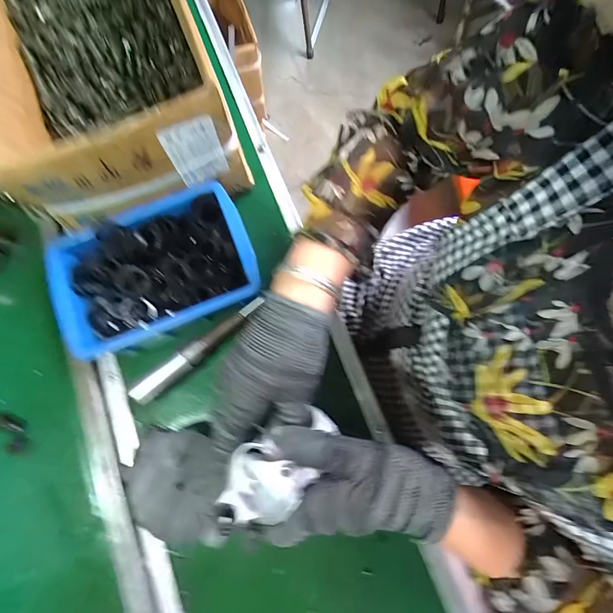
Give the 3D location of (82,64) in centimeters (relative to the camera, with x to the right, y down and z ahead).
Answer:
(-28.4, -30.8, 42.2)

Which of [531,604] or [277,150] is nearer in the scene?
[531,604]

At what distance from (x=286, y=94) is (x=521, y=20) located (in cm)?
116.9

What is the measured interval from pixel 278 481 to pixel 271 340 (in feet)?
0.302

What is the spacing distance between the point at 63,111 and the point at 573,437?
0.604 m

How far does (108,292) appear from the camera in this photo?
36.3 cm

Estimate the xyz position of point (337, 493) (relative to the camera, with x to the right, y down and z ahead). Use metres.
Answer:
(0.020, 0.122, 0.216)

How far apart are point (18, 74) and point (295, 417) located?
1.691 ft

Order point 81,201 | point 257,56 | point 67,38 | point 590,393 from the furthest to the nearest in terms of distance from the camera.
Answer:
point 257,56 > point 67,38 > point 81,201 > point 590,393

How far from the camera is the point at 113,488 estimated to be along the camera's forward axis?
0.343 metres

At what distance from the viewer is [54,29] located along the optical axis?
0.421 meters

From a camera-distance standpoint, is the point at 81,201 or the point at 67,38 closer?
the point at 81,201

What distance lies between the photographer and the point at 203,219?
15.04 inches

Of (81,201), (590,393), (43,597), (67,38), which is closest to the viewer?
(590,393)

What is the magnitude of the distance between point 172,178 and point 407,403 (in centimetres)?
36.5

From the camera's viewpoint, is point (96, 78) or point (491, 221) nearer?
point (491, 221)

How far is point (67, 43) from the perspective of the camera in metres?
0.421

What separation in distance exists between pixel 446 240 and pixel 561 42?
0.133 m

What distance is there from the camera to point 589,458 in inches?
7.23

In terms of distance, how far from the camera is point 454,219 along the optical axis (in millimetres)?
482

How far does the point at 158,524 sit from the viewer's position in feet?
1.069

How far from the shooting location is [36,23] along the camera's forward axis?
421mm

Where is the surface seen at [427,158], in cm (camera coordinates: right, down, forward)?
(10.3, -12.5, 28.2)
